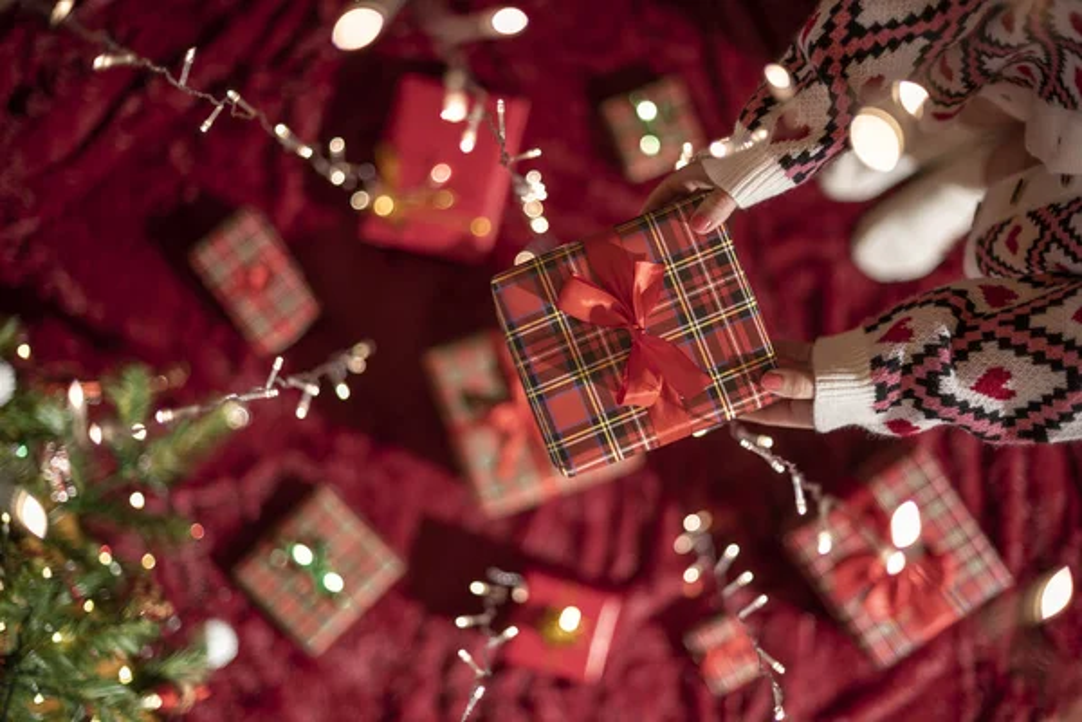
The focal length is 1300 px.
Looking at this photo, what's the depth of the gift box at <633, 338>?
Somewhere near 1069 millimeters.
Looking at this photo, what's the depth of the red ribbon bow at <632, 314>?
Somewhere near 1069 millimeters.
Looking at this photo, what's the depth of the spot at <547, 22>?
Somewhere near 1473 millimeters.
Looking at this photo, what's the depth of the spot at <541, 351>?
Somewhere near 1088 millimeters.
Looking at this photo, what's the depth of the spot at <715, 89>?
Somewhere near 1468 millimeters.
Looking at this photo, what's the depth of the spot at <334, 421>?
Somewhere near 1433 millimeters.
